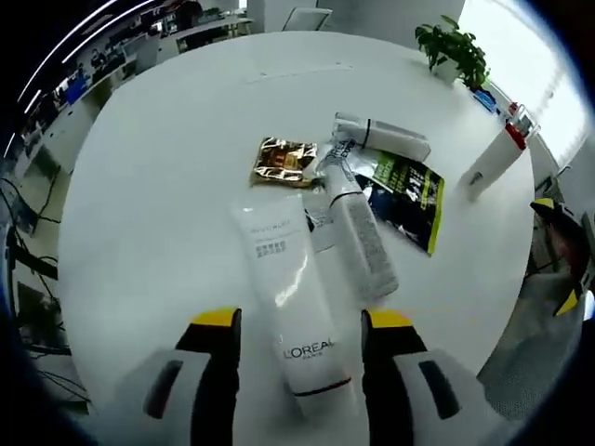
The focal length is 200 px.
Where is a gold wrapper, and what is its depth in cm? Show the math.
Location: (282, 160)
Endpoints: (256, 159), (306, 167)
Size in the image = √((306 − 256)² + (167 − 159)²) = 51 px
Real size ≈ 5.3 cm
Distance from the camera = focal length × real size ÷ size in the image = 200 × 5.3 ÷ 51 = 20.8 cm
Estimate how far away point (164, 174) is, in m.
0.190
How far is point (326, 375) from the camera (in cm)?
9.7
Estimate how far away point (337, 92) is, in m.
0.285
